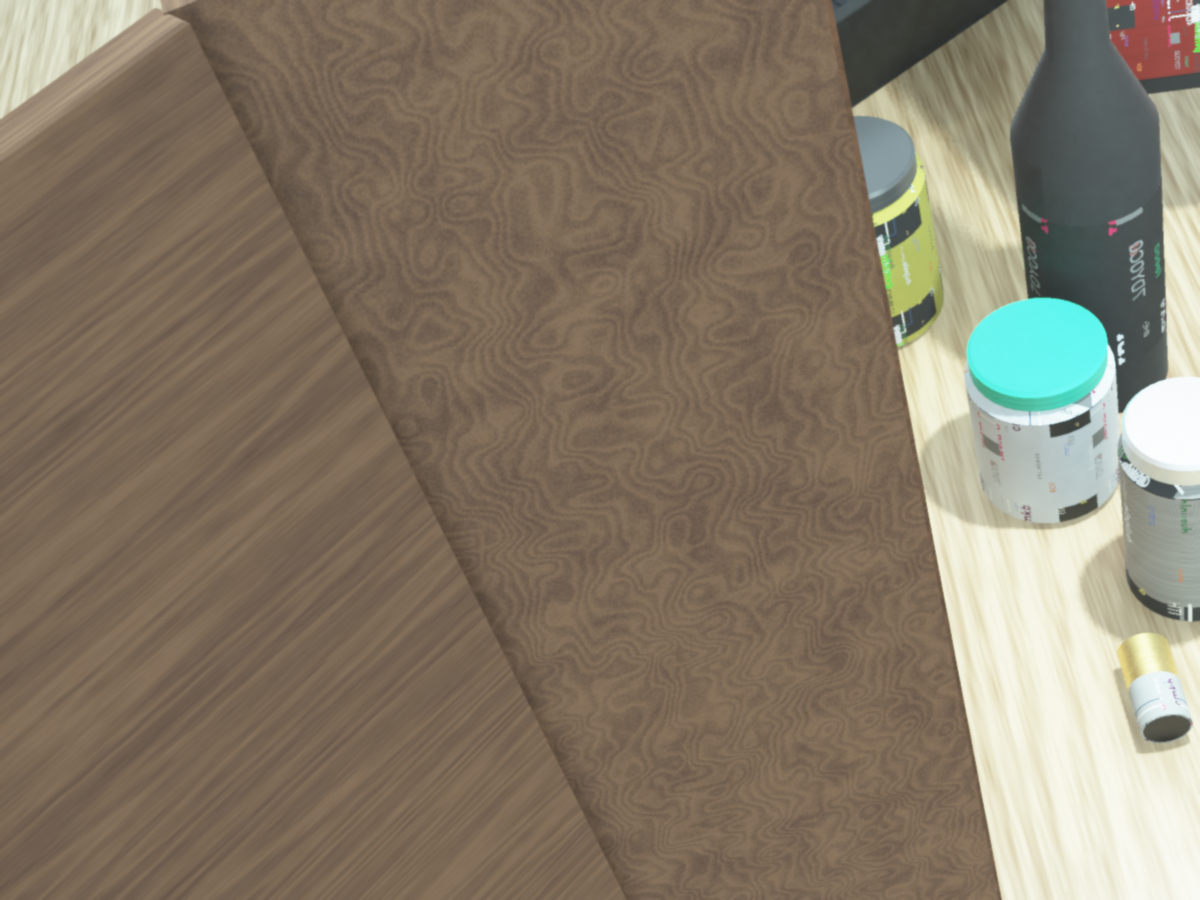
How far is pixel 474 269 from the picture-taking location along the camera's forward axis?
0.507 metres

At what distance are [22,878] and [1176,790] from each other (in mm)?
598

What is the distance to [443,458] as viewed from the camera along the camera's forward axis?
55.2cm

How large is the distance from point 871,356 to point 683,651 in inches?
5.36

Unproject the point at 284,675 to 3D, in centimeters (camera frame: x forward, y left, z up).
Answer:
(54.2, 9.3, -6.7)

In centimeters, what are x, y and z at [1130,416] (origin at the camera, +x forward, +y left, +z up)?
(90.1, -26.0, 1.6)

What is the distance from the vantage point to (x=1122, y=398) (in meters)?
1.059

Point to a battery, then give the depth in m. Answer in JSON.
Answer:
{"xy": [1154, 688], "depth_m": 0.914}

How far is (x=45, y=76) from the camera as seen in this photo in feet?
5.313

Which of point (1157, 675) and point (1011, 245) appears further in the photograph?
point (1011, 245)

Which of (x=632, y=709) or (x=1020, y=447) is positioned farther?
(x=1020, y=447)

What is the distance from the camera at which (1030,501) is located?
1.012 m

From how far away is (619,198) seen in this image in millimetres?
504

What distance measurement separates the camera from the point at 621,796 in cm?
69.7

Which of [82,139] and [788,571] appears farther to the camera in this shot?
[788,571]

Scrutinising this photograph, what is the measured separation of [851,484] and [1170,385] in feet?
1.175

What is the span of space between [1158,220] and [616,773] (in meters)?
0.483

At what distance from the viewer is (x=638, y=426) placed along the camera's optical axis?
566 millimetres
